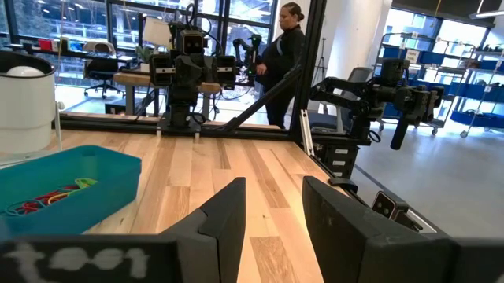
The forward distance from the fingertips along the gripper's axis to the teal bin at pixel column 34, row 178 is 9 inches.
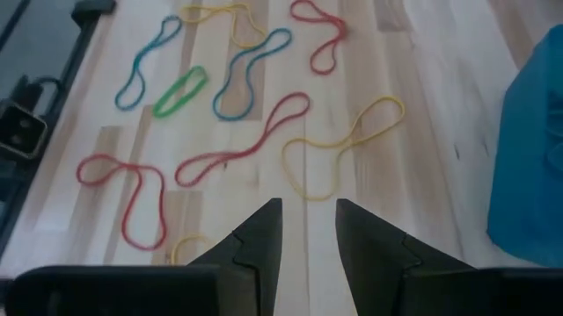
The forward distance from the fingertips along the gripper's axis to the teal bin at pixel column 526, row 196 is 3 inches.
